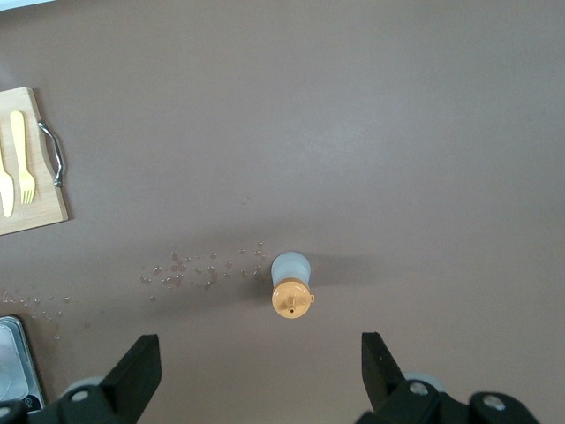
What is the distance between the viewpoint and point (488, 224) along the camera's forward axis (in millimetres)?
614

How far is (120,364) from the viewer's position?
12.2 cm

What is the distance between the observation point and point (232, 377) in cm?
64.8

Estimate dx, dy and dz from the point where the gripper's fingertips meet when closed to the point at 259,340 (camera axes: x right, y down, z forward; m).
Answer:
(-0.036, 0.179, 0.476)

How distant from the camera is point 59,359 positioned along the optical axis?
649mm

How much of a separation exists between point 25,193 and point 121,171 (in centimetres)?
17.1

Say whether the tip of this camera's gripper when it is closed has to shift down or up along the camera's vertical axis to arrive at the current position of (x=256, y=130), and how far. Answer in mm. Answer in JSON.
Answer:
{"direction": "up", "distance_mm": 207}

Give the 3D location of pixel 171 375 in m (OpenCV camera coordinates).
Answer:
(-0.216, 0.311, 0.649)

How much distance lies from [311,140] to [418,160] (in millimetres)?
193

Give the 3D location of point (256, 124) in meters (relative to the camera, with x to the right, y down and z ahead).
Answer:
(-0.050, -0.158, 0.603)

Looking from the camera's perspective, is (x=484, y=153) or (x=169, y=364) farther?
(x=169, y=364)

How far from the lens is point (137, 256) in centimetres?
62.8

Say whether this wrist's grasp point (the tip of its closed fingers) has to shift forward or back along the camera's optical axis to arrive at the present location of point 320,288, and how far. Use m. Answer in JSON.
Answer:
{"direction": "forward", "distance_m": 0.465}

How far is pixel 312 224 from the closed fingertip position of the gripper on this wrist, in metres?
0.461

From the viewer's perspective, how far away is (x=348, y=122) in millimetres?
601

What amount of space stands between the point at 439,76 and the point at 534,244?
0.349m

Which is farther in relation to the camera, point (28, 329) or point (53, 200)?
point (28, 329)

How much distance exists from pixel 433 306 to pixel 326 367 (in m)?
0.230

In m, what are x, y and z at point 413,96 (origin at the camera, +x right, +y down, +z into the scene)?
(0.226, -0.204, 0.595)

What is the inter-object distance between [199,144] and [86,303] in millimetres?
368

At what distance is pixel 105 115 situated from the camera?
1.985 ft

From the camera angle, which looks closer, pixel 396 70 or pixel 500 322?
pixel 396 70

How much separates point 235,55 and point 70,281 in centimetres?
51.4

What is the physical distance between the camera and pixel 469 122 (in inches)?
23.52

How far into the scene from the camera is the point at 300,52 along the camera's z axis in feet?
1.939
